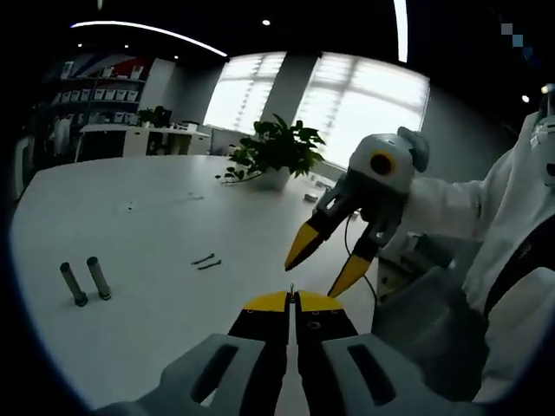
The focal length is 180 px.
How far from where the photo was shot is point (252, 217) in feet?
1.778

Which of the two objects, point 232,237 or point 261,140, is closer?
point 232,237

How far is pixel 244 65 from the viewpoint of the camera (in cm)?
290.1

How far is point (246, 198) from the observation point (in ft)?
2.209

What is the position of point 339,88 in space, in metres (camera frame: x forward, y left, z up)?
(2.169, -0.736, 1.786)

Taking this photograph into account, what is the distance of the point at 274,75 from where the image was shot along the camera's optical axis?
2.633m

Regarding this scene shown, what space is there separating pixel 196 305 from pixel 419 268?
1.749 metres

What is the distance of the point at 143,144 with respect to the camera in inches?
75.57

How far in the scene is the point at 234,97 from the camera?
3119mm

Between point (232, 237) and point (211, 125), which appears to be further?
point (211, 125)

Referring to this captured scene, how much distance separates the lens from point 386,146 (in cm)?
15.2

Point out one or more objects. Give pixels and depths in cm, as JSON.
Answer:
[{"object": "potted plant", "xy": [273, 146], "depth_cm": 81.5}]

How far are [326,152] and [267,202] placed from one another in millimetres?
1998

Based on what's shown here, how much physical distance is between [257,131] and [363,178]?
2.580ft

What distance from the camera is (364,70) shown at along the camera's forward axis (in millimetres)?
1927

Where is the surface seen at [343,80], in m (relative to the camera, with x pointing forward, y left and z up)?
(2.109, -0.807, 1.933)

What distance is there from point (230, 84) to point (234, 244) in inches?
162.00

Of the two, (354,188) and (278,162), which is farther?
(278,162)
